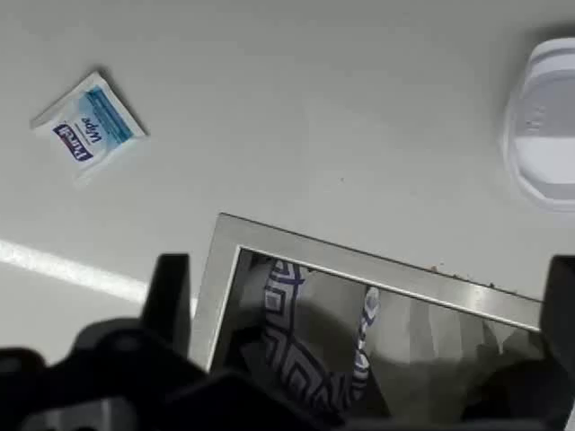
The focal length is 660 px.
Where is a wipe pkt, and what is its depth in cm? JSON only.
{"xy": [88, 126], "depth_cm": 41.5}
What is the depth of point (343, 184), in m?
0.390
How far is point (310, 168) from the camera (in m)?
0.393
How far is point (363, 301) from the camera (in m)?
0.565
